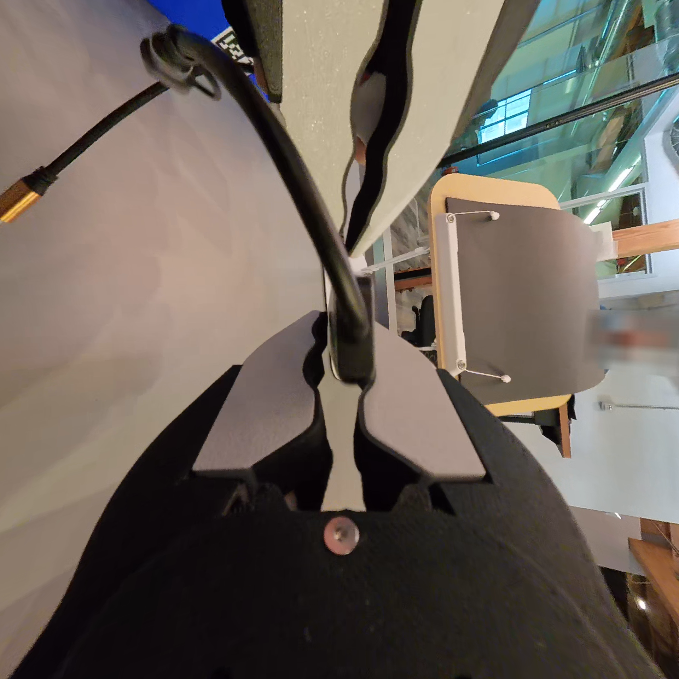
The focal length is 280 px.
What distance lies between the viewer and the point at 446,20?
8.2 cm

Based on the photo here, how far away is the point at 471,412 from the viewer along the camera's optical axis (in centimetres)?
7.8

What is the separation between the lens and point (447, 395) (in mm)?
84

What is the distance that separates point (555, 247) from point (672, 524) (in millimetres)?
6980

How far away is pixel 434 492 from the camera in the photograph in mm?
61

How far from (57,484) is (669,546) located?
829.1cm

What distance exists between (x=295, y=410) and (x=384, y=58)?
0.386 ft

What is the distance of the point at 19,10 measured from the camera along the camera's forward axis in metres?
0.16

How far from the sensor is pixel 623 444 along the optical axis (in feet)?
11.69

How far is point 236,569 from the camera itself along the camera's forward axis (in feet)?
0.15

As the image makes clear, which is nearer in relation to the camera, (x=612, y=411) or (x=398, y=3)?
(x=398, y=3)

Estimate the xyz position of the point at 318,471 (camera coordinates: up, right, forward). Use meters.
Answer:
(-0.172, -0.027, 0.369)

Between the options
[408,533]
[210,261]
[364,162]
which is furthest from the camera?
[210,261]

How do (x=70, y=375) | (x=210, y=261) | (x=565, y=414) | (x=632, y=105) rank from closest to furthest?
(x=70, y=375) < (x=210, y=261) < (x=565, y=414) < (x=632, y=105)

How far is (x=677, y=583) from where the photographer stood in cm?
444.3

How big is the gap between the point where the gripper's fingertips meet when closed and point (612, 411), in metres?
4.99

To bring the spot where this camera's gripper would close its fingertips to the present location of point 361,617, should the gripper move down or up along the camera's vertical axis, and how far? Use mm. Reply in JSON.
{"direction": "down", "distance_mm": 50}

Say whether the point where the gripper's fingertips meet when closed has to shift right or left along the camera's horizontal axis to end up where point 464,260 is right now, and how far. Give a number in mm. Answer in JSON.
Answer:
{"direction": "right", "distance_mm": 170}

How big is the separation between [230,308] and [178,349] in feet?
0.21

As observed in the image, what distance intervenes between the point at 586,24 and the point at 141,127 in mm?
7184

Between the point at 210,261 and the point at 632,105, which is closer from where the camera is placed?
the point at 210,261

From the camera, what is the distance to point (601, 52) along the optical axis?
159.51 inches

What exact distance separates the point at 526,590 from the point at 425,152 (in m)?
0.12

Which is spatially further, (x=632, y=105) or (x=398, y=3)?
(x=632, y=105)

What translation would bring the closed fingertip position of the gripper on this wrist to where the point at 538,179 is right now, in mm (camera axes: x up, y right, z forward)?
(2503, 3136, 4341)

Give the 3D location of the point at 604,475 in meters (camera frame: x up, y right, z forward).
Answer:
(-1.744, 3.394, 3.653)

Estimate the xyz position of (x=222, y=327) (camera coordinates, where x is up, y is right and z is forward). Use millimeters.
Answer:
(11, -107, 261)
